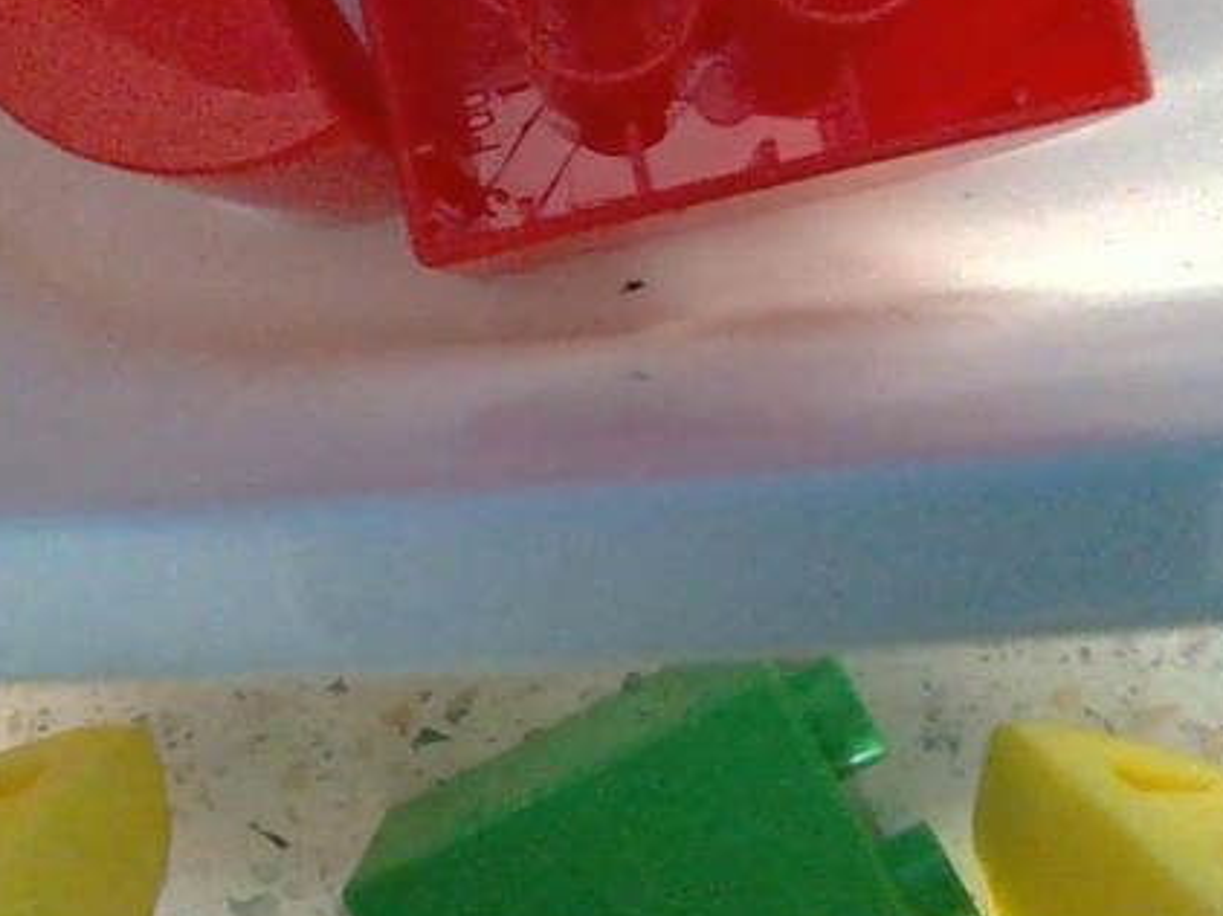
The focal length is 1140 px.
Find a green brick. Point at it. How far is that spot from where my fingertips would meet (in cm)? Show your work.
Where the fingertips would meet: pixel (568, 780), depth ≈ 9.3 cm
Green brick: pixel (659, 871), depth ≈ 8.4 cm
Forward = object depth - fingertip depth = 8.4 - 9.3 = -0.9 cm
Right of the fingertips ≈ 0.7 cm
Down from the fingertips ≈ 0.4 cm
Distance = √(forward² + right² + down²) = √((-0.9)² + 0.7² + 0.4²) = 1.2 cm
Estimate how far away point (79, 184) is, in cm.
10.4
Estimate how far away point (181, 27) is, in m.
0.069
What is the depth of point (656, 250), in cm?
9.9
